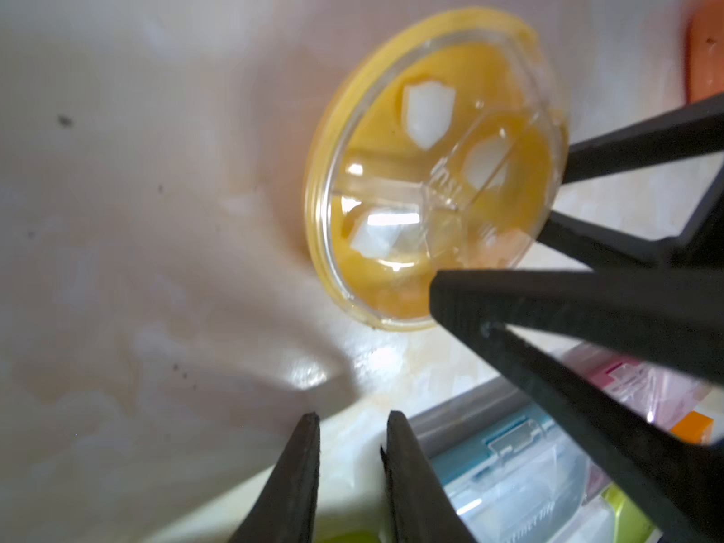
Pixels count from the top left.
Tell me how far it is between point (x=102, y=343) and point (x=120, y=36). (in millimetres) Number only.
60
Camera-to-point (x=254, y=395) range in millimetres? Number only.
86
depth from camera for point (x=120, y=36)
(in millimetres) Number only.
57
how far between point (x=224, y=174) and point (x=254, y=395)
(in millimetres) Number only.
57
